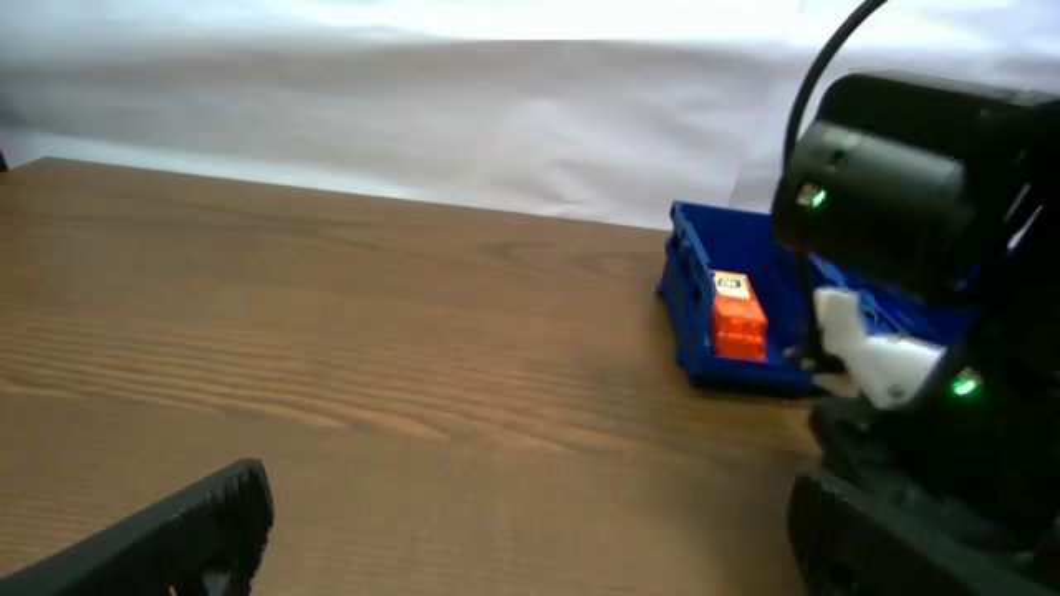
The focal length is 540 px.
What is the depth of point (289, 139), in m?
0.597
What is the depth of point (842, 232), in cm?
18.1
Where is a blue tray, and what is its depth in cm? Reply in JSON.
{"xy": [693, 290], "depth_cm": 40.7}
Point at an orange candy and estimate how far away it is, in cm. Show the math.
Position in the image: (739, 315)
Endpoints: (713, 314), (766, 317)
Span in the image = √((766 - 713)² + (317 - 314)²) = 53 px
True span ≈ 3.8 cm
Distance from the camera = focal length × true span / span in the image = 540 × 3.8 / 53 = 38.7 cm
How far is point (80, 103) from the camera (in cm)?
59.1
